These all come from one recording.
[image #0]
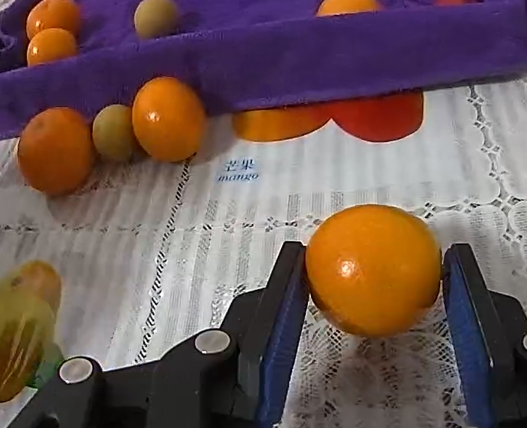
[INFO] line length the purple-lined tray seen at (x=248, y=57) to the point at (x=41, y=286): 12.8 centimeters
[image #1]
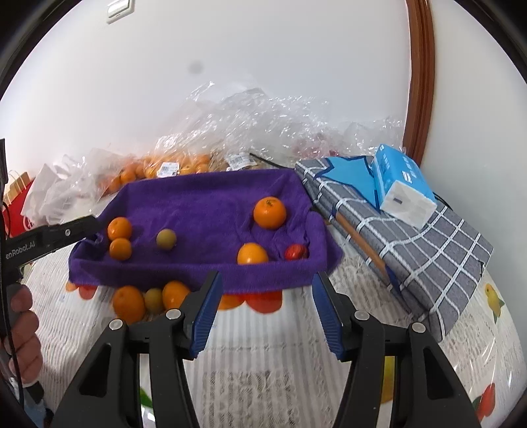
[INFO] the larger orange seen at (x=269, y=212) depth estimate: 25.1 centimeters
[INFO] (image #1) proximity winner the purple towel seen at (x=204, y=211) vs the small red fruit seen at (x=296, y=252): The small red fruit
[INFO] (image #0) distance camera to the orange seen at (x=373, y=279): 10.1 centimeters
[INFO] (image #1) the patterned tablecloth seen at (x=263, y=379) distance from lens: 13.3 centimeters
